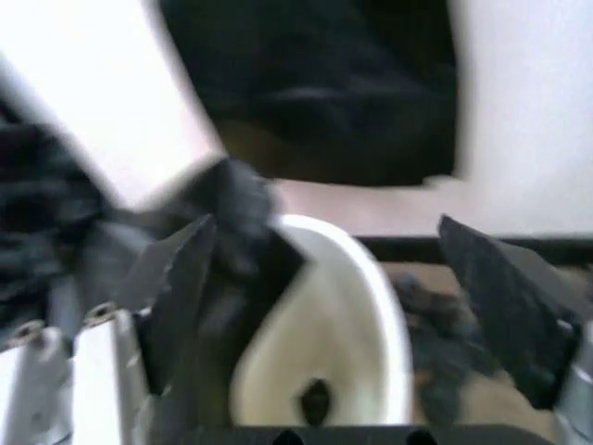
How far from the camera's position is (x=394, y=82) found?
11.86 inches

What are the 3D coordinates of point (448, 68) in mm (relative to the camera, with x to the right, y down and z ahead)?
(140, -107, 268)

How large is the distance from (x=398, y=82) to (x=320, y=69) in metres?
0.086

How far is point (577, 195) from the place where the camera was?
1.247 ft

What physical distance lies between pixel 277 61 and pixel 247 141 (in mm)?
124

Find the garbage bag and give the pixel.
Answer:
(231, 209)

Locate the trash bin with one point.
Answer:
(343, 334)

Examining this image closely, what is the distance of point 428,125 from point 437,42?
6.7 centimetres

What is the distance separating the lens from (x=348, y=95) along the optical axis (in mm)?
333

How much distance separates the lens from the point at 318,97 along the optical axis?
353mm

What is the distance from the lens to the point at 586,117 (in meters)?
0.326

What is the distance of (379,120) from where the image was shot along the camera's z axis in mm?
333

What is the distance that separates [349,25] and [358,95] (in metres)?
0.057

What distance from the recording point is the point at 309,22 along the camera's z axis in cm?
30.9

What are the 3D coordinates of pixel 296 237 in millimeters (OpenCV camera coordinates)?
(3, 9, 293)

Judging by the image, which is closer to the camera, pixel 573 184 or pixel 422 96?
pixel 422 96

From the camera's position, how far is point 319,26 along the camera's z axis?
0.307m
